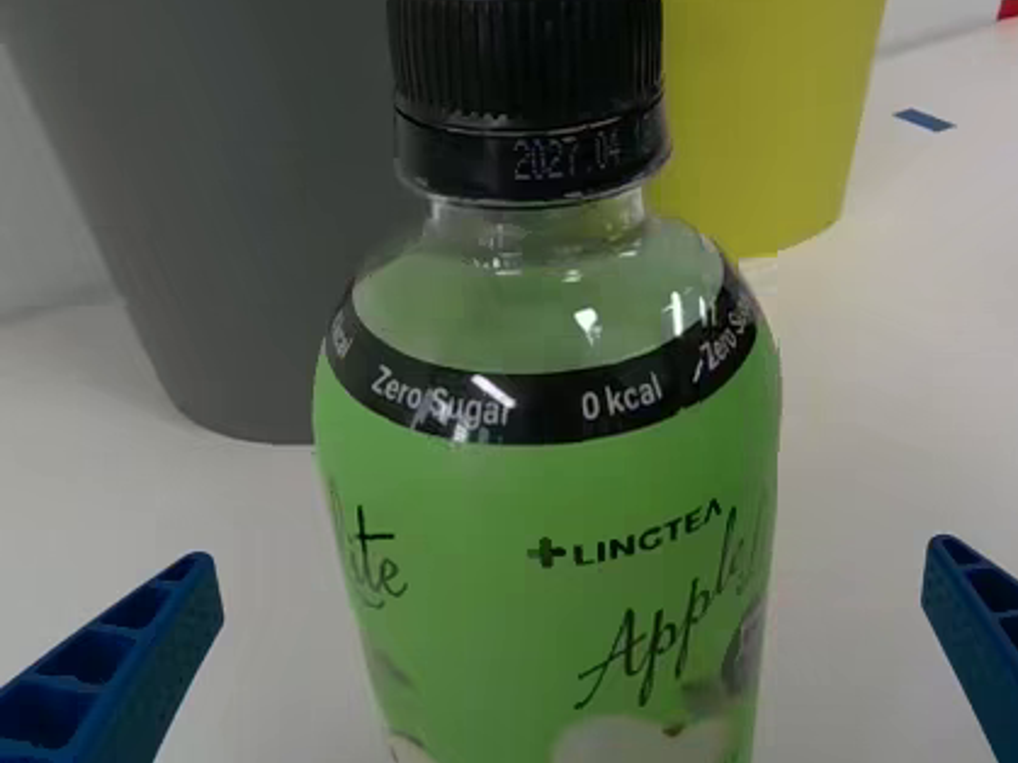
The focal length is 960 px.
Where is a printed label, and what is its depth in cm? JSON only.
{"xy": [584, 686], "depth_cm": 11.7}
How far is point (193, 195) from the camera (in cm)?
29.6
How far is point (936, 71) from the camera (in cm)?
68.8
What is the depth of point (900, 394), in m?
0.366
